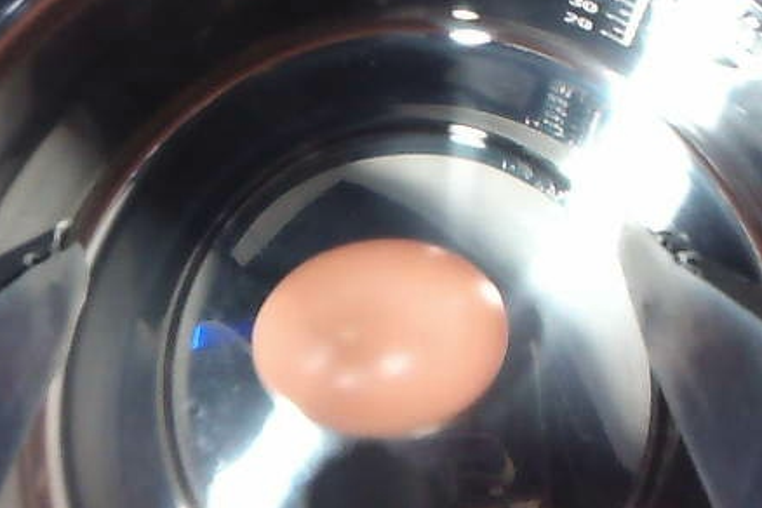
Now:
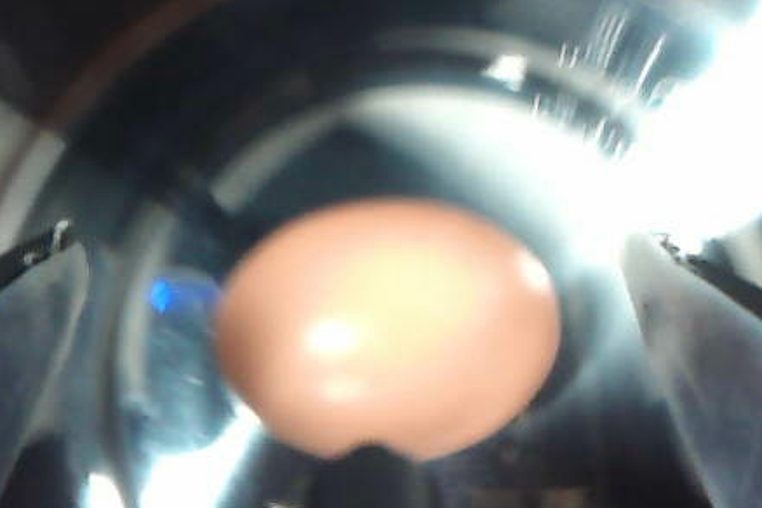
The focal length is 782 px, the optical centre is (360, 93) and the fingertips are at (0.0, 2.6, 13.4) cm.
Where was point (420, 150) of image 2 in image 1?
[405, 198]
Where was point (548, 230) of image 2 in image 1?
[506, 263]
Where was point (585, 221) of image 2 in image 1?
[534, 255]
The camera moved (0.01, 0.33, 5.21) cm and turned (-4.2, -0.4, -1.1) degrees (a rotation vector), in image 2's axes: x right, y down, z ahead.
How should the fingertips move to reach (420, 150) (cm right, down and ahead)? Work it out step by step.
Match in image 1: (405, 198)
Lens distortion: small, but the point shifts too little to triangulate reliably
Depth ≈ 20.2 cm
Right of the camera = (x - centre x) * depth / focal length = (420 - 360) * 20.2 / 782 = 1.5 cm
Down from the camera = (y - centre y) * depth / focal length = (150 - 93) * 20.2 / 782 = 1.5 cm
From the fingertips = (right, down, depth) - fingertips = (1.5, 1.5, 20.2) - (0.0, 2.6, 13.4) = (1.5, -1.1, 6.8) cm
Is that point where the fingertips would close? no
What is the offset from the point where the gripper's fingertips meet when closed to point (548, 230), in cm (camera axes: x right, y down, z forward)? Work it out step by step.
Match in image 1: (506, 263)
Lens distortion: small
Without the rotation = (506, 263) rotated by (4.2, 0.4, 1.1) degrees = (507, 207)
Disparity in x = 507 - 548 = -41 px
Pixels from centre = 507 - 360 = 147 px
Depth = (focal length * move right - pixels from centre * move ahead) / disparity = (782 * 0.01 - 147 * 5.21) / (-41) = (7.82 - 765.87) / (-41) = -758.05 / (-41) = 18.5 cm
Right of the camera = (x - centre x) * depth / focal length = (548 - 360) * 18.5 / 782 = 4.4 cm
Down from the camera = (y - centre y) * depth / focal length = (230 - 93) * 18.5 / 782 = 3.2 cm
From the fingertips = (right, down, depth) - fingertips = (4.4, 3.2, 18.5) - (0.0, 2.6, 13.4) = (4.4, 0.6, 5.1) cm
Is that point where the fingertips would close? no
